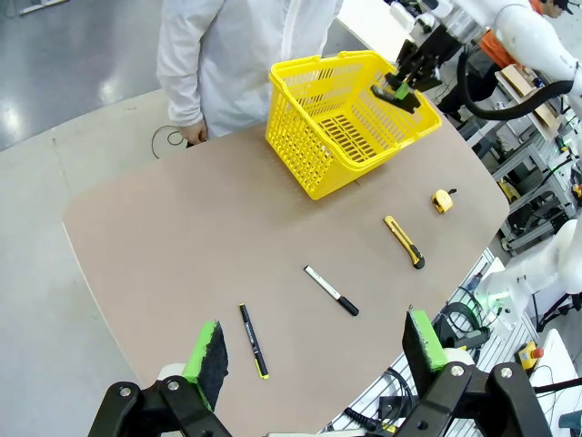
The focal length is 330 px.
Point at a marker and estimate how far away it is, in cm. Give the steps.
Location: (342, 300)
Edges: (304, 267), (357, 314)
Apparent span = √((357 − 304)² + (314 − 267)²) = 71 px
Actual span ≈ 13.9 cm
Depth = focal length × actual span / apparent span = 330 × 13.9 / 71 = 64.6 cm
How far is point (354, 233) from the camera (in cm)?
69.7
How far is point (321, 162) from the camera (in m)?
0.586
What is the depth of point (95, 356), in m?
1.134
